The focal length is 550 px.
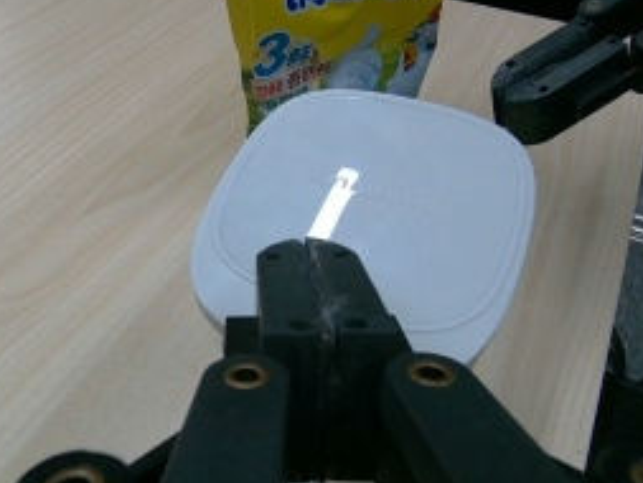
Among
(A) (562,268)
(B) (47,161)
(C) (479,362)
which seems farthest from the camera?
(B) (47,161)

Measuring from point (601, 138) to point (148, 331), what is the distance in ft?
1.005

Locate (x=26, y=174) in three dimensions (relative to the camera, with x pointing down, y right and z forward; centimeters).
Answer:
(-4.0, -17.5, 30.8)

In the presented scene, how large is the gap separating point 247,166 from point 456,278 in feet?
0.234

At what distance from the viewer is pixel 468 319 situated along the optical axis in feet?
0.348

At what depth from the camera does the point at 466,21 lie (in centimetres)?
47.5

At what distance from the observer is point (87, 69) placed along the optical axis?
0.392 metres

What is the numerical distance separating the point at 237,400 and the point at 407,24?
0.776 feet

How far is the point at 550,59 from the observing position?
0.214 metres

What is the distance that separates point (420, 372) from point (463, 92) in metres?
0.354

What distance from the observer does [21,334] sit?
235 millimetres

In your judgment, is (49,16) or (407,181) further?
(49,16)

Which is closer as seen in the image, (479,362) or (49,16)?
(479,362)

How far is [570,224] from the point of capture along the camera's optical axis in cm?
31.4

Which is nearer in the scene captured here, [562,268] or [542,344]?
[542,344]

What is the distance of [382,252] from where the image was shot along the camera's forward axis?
0.125 m

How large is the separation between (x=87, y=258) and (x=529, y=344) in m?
0.215

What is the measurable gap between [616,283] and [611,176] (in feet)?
0.286

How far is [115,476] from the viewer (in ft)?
0.183

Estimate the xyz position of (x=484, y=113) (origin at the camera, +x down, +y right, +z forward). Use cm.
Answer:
(-8.5, 10.7, 38.1)

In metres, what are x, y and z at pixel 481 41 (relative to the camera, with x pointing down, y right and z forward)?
(-0.158, 0.125, 0.452)

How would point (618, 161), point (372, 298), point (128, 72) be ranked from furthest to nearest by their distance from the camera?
point (128, 72) → point (618, 161) → point (372, 298)

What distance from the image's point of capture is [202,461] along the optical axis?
0.056 m
